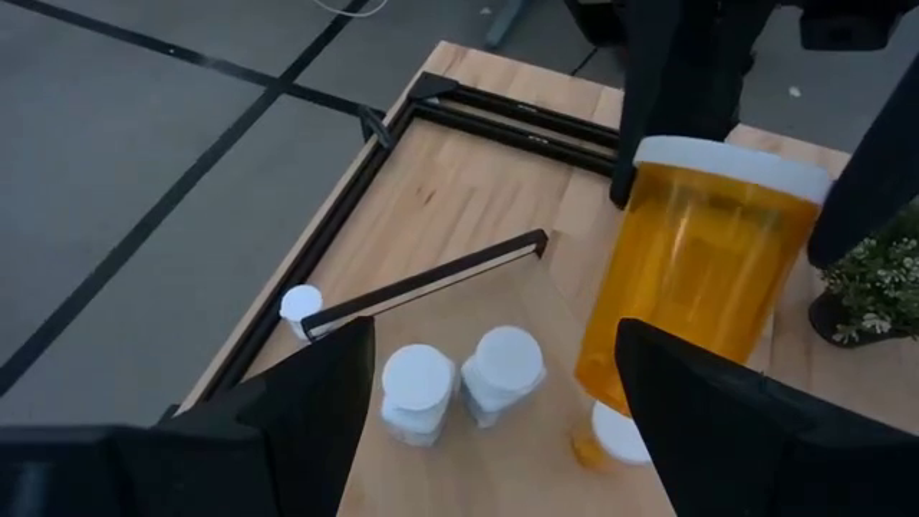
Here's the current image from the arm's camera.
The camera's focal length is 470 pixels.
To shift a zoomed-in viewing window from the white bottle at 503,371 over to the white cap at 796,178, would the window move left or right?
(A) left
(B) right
(B)

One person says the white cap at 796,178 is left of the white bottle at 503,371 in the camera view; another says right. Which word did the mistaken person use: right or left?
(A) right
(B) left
(B)

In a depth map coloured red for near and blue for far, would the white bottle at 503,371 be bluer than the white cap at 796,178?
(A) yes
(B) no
(A)

